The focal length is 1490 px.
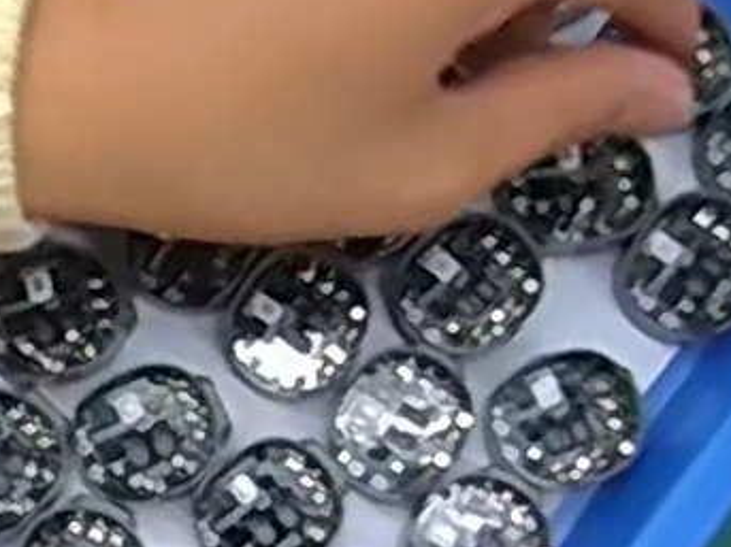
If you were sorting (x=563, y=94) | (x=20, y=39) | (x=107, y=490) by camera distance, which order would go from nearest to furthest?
(x=20, y=39), (x=563, y=94), (x=107, y=490)

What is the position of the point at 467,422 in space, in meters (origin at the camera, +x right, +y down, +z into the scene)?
(0.019, 0.028, 0.285)

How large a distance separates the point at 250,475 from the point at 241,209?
0.226 ft

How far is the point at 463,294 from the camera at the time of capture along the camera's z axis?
0.290m

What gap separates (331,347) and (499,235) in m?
0.040

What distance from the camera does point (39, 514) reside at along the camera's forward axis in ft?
0.897

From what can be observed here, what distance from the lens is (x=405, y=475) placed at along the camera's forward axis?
282mm

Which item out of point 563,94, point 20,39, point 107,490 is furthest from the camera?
point 107,490

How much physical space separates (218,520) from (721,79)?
0.432 ft

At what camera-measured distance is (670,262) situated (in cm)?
29.5

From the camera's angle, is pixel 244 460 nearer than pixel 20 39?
No

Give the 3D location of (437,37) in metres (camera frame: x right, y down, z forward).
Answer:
(0.010, -0.034, 0.218)

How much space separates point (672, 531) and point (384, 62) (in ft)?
0.349

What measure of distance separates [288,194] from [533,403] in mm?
82

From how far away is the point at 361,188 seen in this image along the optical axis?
228 mm

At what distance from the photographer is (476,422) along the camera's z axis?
0.938 feet

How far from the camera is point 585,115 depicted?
0.252 meters

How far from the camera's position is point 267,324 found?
0.286 m

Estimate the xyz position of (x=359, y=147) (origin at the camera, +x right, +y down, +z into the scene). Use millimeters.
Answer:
(-1, -19, 224)

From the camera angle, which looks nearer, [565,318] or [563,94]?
[563,94]

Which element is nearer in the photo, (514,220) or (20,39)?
(20,39)

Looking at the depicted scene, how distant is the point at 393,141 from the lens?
8.84 inches
